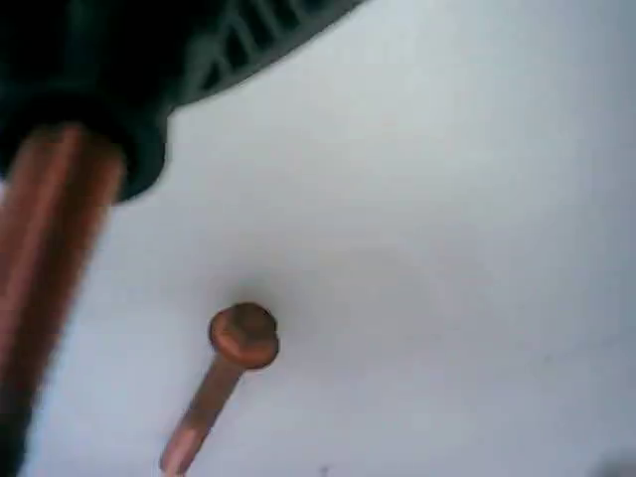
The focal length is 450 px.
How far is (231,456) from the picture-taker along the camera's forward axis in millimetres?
209

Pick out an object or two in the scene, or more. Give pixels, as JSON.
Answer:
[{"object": "shaft", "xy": [45, 258]}, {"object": "black sleeve", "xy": [84, 110]}]
